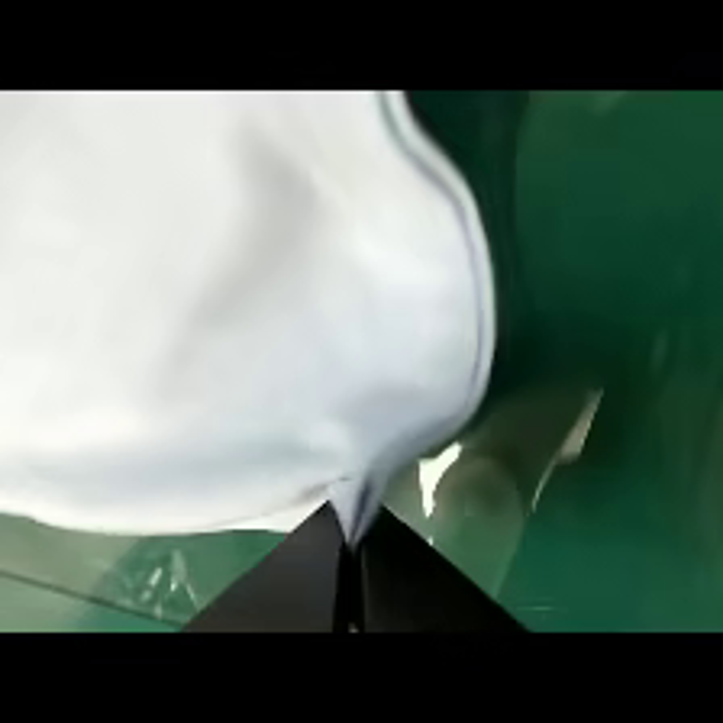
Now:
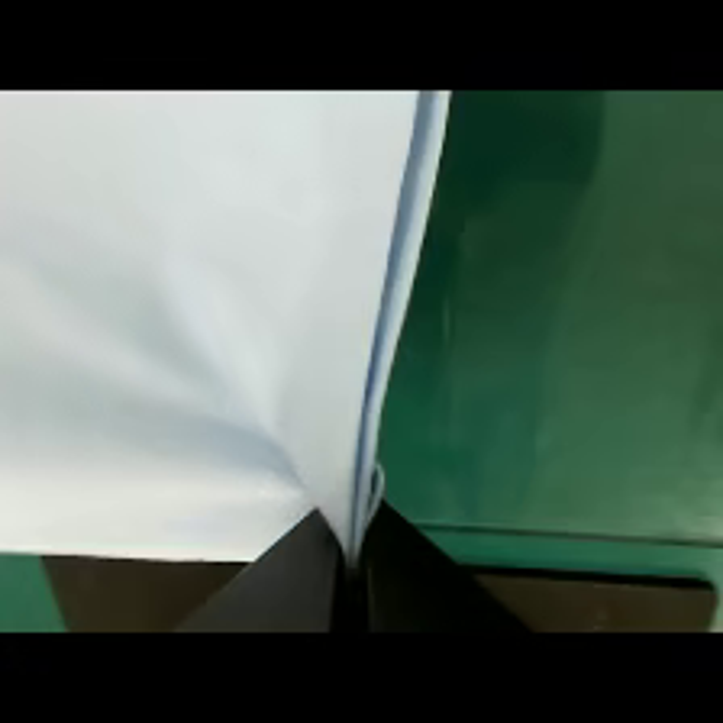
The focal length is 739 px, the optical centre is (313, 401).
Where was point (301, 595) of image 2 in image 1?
on the gripper
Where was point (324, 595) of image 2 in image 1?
on the gripper
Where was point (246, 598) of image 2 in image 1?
on the gripper
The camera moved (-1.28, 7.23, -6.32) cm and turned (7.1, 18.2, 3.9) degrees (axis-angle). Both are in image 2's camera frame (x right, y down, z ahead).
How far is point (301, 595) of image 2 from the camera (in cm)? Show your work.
Match in image 1: it moves with the camera, so can't triangulate
Estimated depth: about 11.4 cm
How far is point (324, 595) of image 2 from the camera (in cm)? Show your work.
Match in image 1: it moves with the camera, so can't triangulate
Estimated depth: about 11.6 cm
